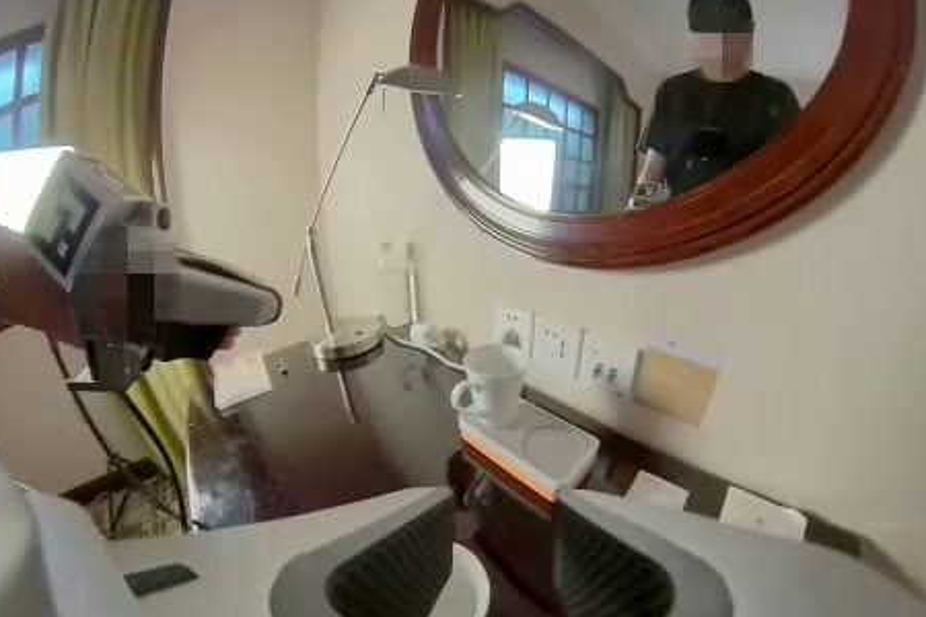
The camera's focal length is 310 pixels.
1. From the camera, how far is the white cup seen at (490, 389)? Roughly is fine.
approximately 37 centimetres
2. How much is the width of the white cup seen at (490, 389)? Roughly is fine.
approximately 7 centimetres
